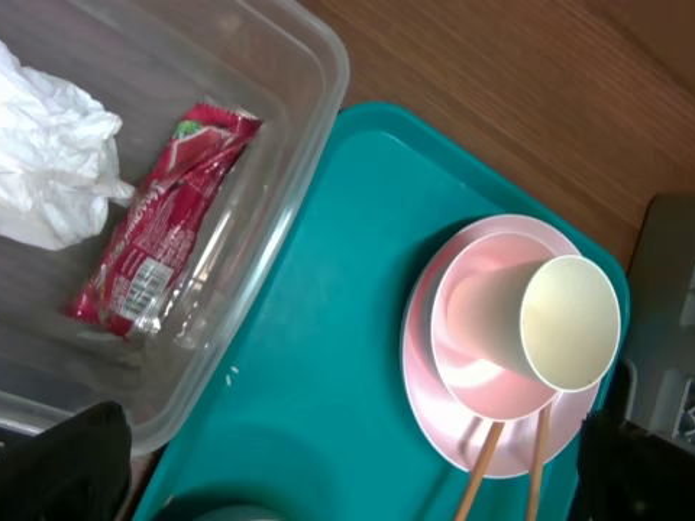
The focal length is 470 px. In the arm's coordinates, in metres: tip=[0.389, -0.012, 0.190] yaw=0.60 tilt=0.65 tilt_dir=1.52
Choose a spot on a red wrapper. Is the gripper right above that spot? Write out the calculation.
Red wrapper: pixel (125, 294)
Going straight down, the gripper lands at: (213, 331)
Error right in the image ≈ -0.046 m
Error up in the image ≈ 0.022 m
Image right, in the arm's axes = (cos(yaw), sin(yaw)) = (cos(0.60), sin(0.60)) = (0.825, 0.565)
Image up, in the arm's axes = (-sin(yaw), cos(yaw)) = (-0.565, 0.825)
Move = error right · image right + error up · image up = -0.046 · (0.825, 0.565) + 0.022 · (-0.565, 0.825) = (-0.050, -0.008) m
Goal = tip + move = (0.389, -0.012) + (-0.050, -0.008) = (0.339, -0.020) m
Distance to move = √((-0.050)² + (-0.008)²) = 0.051 m
Lined up (within 0.02 m)? 0.051 ≥ 0.02, so no
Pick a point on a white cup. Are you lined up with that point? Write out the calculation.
White cup: pixel (533, 319)
Going straight down, the gripper lands at: (213, 331)
Error right in the image ≈ 0.153 m
Error up in the image ≈ 0.011 m
Image right, in the arm's axes = (cos(yaw), sin(yaw)) = (cos(0.60), sin(0.60)) = (0.825, 0.565)
Image up, in the arm's axes = (-sin(yaw), cos(yaw)) = (-0.565, 0.825)
Move = error right · image right + error up · image up = 0.153 · (0.825, 0.565) + 0.011 · (-0.565, 0.825) = (0.120, 0.096) m
Goal = tip + move = (0.389, -0.012) + (0.120, 0.096) = (0.509, 0.084) m
Distance to move = √(0.120² + 0.096²) = 0.154 m
Lined up (within 0.02 m)? 0.154 ≥ 0.02, so no
